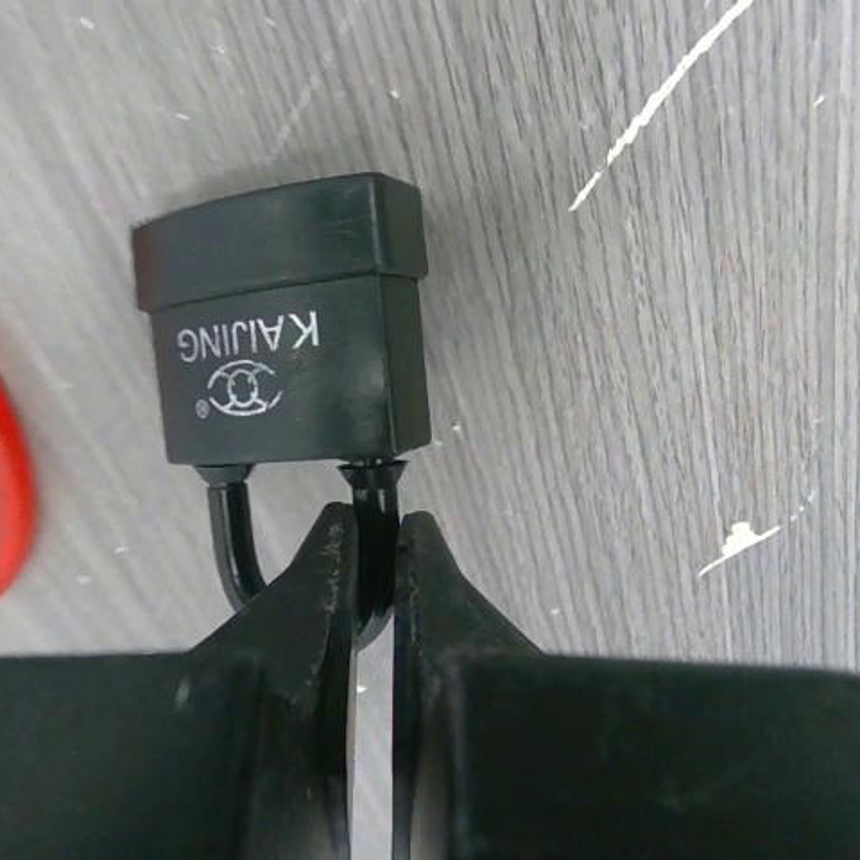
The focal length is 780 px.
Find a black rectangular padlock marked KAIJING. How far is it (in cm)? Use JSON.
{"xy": [278, 269], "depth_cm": 13.3}
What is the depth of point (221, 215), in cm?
13.6
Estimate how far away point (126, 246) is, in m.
0.174
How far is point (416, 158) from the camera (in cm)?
15.2
